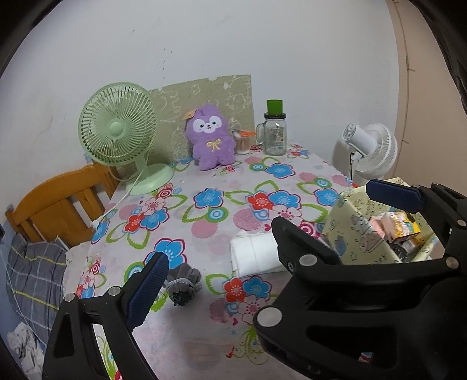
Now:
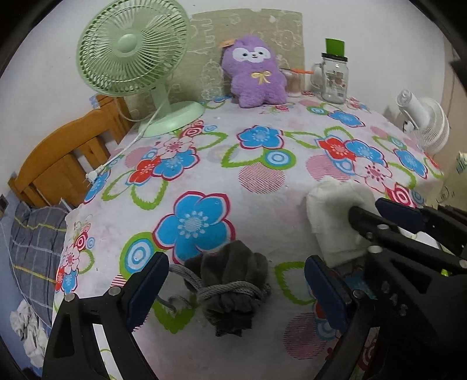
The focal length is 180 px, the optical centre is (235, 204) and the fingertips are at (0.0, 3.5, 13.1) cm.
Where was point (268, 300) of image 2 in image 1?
[199, 292]
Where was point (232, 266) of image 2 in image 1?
[180, 273]
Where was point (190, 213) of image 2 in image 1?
[164, 250]
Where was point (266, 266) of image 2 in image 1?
[199, 274]
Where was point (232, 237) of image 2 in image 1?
[185, 262]
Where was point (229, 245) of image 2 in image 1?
[180, 264]
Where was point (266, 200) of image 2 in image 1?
[205, 242]
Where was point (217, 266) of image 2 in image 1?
[174, 274]
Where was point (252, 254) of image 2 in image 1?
[191, 268]
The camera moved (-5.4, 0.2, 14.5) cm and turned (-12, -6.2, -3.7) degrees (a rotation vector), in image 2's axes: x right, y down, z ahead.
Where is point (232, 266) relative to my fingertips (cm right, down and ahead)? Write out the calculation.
Same point in image 1: (180, 273)
Lens distortion: too large to triangulate
Estimated depth ≈ 11.2 cm
Right of the camera = (x - centre x) · depth / focal length = (232 - 235) · 11.2 / 180 = -0.2 cm
Down from the camera = (y - centre y) · depth / focal length = (266 - 204) · 11.2 / 180 = 3.9 cm
Offset = (right, down, depth) - fingertips = (-0.2, 3.9, 11.2) - (0.0, 3.5, 13.1) = (-0.2, 0.4, -1.9) cm
Would closing now pinch that exact spot? yes
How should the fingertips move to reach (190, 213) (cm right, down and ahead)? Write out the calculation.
Same point in image 1: (164, 250)
Lens distortion: small
Corrected for the turn = (164, 250) rotated by (12, 6.2, 3.7) degrees = (186, 207)
Shift in y = 207 - 213 = -6 px, too small to triangulate
Estimated depth ≈ 18.6 cm
Right of the camera = (x - centre x) · depth / focal length = (190 - 235) · 18.6 / 180 = -4.7 cm
Down from the camera = (y - centre y) · depth / focal length = (213 - 204) · 18.6 / 180 = 0.9 cm
Offset = (right, down, depth) - fingertips = (-4.7, 0.9, 18.6) - (0.0, 3.5, 13.1) = (-4.7, -2.6, 5.5) cm
Would closing now pinch that exact spot? no
